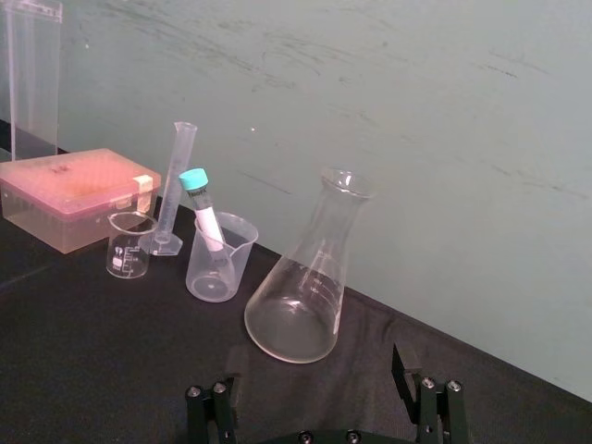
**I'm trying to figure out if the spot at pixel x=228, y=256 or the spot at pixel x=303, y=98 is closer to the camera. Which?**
The spot at pixel x=228, y=256 is nearer the lens.

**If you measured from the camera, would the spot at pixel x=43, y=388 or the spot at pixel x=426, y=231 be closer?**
The spot at pixel x=43, y=388 is in front.

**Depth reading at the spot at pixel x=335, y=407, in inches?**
Close to 10.8 in.

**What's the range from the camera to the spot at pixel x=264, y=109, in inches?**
Maybe 25.9 in.

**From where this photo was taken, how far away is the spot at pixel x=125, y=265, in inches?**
12.3 in from the camera.

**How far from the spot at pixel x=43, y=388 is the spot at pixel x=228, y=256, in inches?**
roughly 5.9 in

